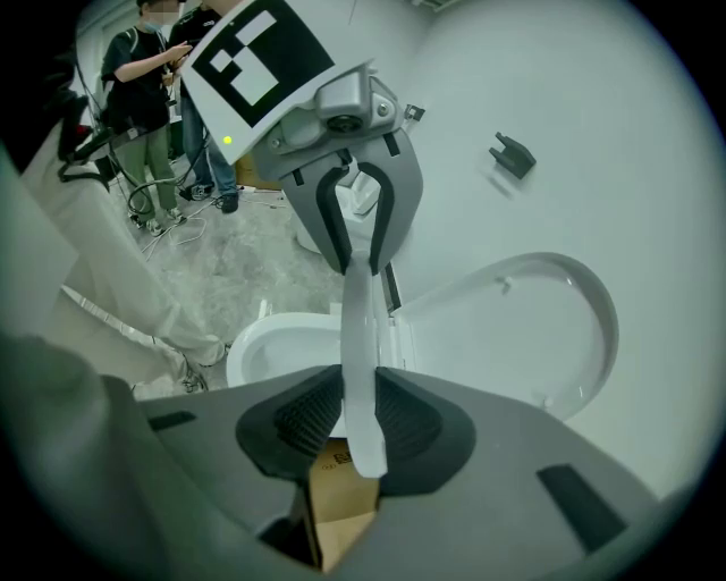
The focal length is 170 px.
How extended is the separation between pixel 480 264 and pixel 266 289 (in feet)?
3.629

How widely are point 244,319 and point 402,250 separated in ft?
3.578

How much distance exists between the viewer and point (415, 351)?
0.506m

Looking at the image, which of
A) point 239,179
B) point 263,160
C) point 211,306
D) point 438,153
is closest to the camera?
point 263,160

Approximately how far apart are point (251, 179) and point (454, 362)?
1957 mm

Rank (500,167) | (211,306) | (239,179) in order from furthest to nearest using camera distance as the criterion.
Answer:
(239,179), (211,306), (500,167)

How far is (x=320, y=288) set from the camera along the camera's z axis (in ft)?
3.523

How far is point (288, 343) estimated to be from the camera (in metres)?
0.569

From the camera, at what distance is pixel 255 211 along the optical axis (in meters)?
1.221

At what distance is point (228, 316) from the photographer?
78.7cm

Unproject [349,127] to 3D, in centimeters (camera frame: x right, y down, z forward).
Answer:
(-0.6, -8.8, 7.5)

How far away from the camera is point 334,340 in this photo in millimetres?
579

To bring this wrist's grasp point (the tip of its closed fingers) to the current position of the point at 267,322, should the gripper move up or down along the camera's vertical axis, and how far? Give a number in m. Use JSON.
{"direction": "down", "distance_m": 0.058}

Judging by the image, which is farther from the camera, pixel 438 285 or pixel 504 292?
pixel 438 285

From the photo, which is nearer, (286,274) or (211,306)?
(211,306)

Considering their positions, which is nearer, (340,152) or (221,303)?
(340,152)

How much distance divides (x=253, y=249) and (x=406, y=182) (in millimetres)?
1220

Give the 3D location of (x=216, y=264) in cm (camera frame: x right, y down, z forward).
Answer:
(-91.1, -12.9, 88.9)

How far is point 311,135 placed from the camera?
0.077 m

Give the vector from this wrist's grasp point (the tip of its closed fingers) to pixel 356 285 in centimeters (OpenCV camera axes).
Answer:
(0.4, -5.3, 3.9)

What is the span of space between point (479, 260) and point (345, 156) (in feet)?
2.386

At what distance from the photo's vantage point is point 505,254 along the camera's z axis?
0.515 m

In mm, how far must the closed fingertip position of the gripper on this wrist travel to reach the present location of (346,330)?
29

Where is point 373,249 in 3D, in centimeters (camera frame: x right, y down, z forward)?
(1.2, -3.2, 14.5)

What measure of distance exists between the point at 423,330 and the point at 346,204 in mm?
898

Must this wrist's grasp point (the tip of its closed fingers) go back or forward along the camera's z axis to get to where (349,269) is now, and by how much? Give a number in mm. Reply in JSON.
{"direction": "forward", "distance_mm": 44}

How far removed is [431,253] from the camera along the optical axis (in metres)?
0.906
